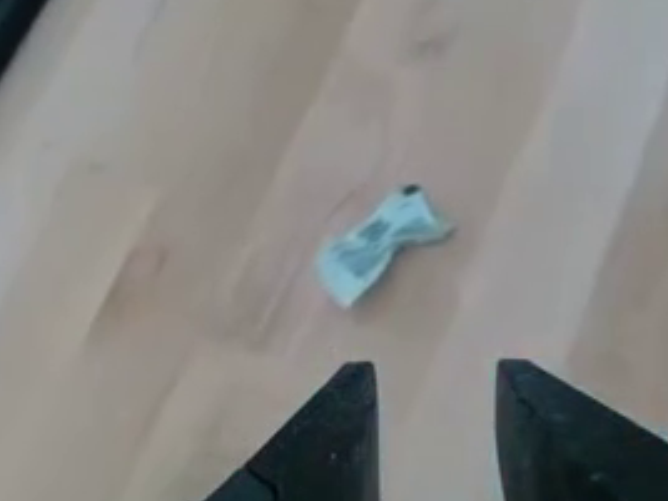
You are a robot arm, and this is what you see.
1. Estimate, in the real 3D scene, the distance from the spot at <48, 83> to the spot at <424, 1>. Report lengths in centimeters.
18.7 cm
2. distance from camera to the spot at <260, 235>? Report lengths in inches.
13.6 in
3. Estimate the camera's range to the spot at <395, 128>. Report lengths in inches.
13.7 in
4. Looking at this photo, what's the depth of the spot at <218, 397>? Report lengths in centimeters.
32.7 cm
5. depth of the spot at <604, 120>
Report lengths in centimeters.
32.6 cm
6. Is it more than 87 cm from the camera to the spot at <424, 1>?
nope
